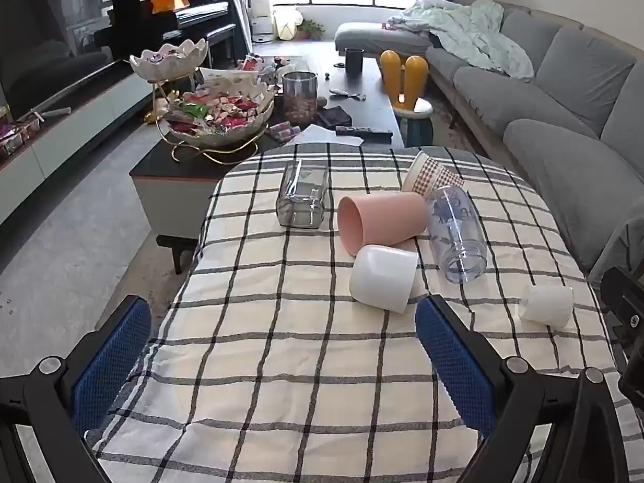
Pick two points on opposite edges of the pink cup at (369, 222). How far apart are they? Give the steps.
True size ≈ 12.2 cm
Edges: (337, 227), (428, 215)
Size in pixels = √((428 − 337)² + (227 − 215)²) = 92 px
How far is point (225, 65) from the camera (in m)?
3.029
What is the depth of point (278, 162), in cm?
58.2
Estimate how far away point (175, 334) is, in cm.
32.0
